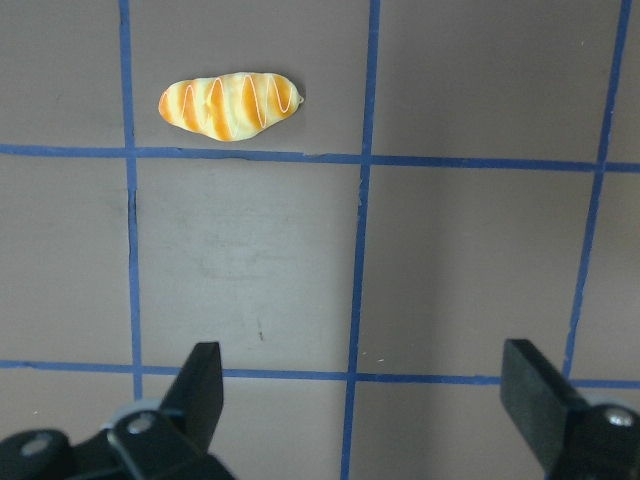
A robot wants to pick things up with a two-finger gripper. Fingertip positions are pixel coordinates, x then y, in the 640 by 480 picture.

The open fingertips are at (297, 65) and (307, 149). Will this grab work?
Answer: No

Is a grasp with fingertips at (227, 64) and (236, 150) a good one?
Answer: Yes

